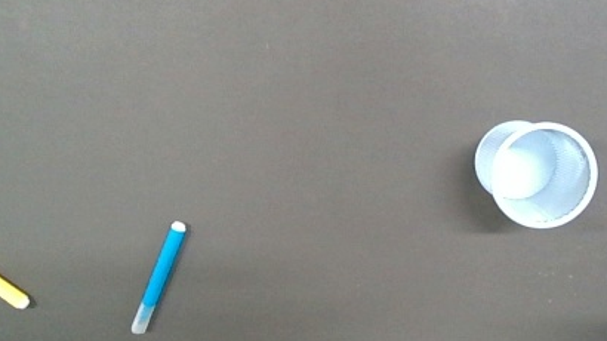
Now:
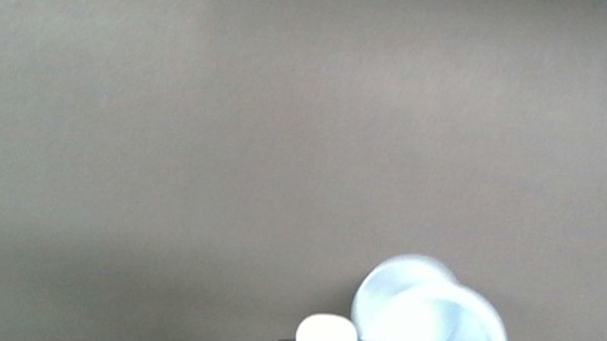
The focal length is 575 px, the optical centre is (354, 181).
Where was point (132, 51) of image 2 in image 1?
[281, 3]
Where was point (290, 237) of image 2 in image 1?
[419, 121]
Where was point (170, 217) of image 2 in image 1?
[329, 121]
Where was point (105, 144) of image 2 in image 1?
[273, 76]
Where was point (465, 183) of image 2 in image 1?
[545, 55]
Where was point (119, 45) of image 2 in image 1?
[270, 1]
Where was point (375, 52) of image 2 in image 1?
out of view
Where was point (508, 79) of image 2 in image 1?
out of view
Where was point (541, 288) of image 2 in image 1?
out of view
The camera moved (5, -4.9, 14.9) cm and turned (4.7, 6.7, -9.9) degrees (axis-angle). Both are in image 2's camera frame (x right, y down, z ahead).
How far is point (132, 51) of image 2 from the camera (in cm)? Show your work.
In image 1: (281, 3)
Lens distortion: small
Without the rotation = (281, 3) rotated by (-4.7, -6.7, 9.9) degrees = (242, 35)
Parallax in x = 242 − 132 = 110 px
Pixels from centre = 242 − 354 = -112 px
Depth = (focal length × move right − pixels from centre × move ahead) / parallax = (575 × 5 − (-112) × 14.9) / 110 = (2875 − (-1668.8)) / 110 = 4543.8 / 110 = 41.3 cm
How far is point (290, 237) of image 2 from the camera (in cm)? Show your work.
In image 1: (419, 121)
Lens distortion: small
Without the rotation = (419, 121) rotated by (-4.7, -6.7, 9.9) degrees = (357, 175)
Parallax in x = 357 − 290 = 67 px
Pixels from centre = 357 − 354 = 3 px
Depth = (focal length × move right − pixels from centre × move ahead) / parallax = (575 × 5 − 3 × 14.9) / 67 = (2875 − 44.7) / 67 = 2830.3 / 67 = 42.2 cm
